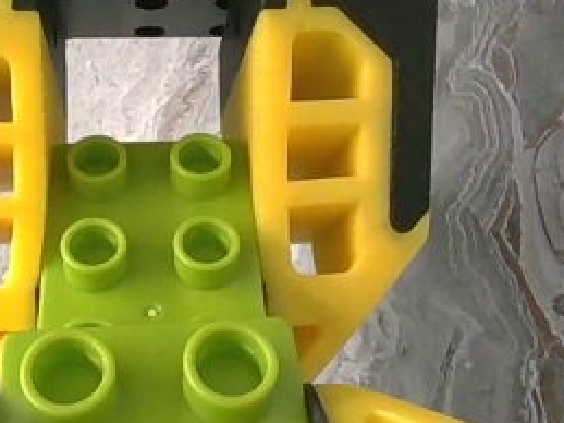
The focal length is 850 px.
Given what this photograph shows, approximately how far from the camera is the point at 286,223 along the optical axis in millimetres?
127

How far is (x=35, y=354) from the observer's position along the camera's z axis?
87 mm

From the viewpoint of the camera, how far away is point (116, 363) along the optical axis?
89mm

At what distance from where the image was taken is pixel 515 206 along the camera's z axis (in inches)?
8.90

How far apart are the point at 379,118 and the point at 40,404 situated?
0.220ft

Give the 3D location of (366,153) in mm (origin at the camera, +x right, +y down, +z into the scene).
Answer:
(12, -9, 128)

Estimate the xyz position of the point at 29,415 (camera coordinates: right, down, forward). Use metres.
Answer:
(-0.025, 0.020, 0.084)

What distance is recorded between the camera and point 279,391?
0.089 m

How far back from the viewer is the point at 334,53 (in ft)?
0.415

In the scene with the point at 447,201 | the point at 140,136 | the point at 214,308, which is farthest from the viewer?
the point at 140,136

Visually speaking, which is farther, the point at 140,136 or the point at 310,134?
the point at 140,136

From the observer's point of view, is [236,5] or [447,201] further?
[447,201]

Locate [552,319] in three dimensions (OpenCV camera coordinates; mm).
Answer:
(60, 24, 208)

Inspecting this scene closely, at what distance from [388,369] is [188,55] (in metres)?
0.142

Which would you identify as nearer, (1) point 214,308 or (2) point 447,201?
(1) point 214,308

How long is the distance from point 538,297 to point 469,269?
18 millimetres

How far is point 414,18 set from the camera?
0.126 metres

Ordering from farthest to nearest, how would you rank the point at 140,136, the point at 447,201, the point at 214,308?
the point at 140,136, the point at 447,201, the point at 214,308

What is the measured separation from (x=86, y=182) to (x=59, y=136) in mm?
17

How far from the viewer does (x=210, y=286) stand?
119mm

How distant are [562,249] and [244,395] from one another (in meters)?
0.149

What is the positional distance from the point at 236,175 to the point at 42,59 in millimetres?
35

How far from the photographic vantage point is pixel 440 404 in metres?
0.206
